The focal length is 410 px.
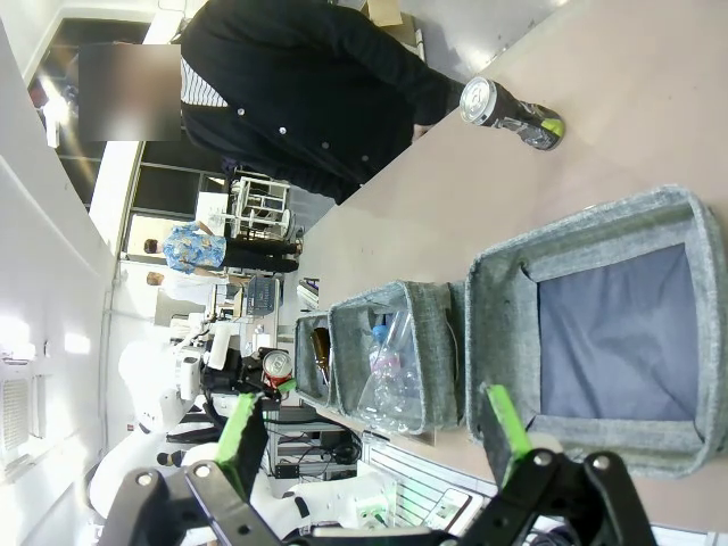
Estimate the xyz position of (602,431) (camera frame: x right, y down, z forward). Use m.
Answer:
(0.243, 0.153, 0.352)

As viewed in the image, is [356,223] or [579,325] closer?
[579,325]

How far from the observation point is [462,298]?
0.590 meters

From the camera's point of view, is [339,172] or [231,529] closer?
[231,529]

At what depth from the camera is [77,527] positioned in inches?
112.22

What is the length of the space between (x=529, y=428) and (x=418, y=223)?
1.423 feet

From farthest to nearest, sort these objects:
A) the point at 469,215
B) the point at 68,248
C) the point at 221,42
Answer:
the point at 68,248, the point at 221,42, the point at 469,215

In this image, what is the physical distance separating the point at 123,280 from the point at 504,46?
5177 mm

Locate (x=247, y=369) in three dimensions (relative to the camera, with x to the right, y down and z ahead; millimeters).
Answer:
(-209, 155, 700)

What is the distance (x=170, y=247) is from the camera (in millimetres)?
3812

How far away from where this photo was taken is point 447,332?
1.846 feet

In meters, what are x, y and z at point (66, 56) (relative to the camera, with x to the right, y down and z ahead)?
(-3.455, -2.616, 3.327)

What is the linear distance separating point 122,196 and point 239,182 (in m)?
1.692

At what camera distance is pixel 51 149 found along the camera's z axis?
2.504 m

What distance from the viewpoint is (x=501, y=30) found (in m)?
1.749

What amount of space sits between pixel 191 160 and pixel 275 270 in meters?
2.325

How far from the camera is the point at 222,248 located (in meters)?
4.161

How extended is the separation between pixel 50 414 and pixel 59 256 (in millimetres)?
1410

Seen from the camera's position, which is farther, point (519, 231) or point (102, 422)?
point (102, 422)

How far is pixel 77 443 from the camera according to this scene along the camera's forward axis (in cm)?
326.8

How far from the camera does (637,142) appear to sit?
1.140 feet

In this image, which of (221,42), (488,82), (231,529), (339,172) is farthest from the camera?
(339,172)

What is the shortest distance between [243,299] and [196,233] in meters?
1.743
